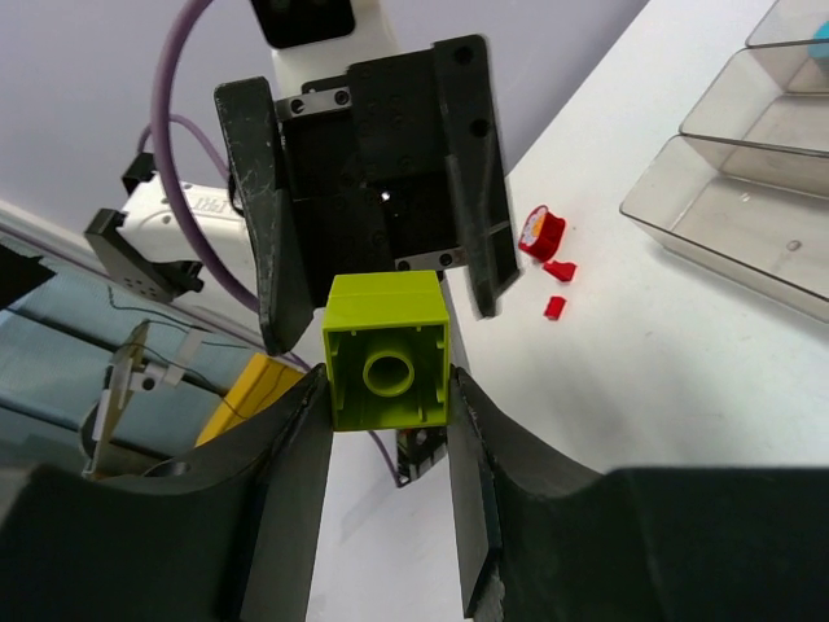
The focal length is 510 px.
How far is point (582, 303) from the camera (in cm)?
52.3
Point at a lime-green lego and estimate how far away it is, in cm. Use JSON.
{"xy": [386, 318], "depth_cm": 12.8}
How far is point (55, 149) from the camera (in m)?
0.78
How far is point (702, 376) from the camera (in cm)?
37.3
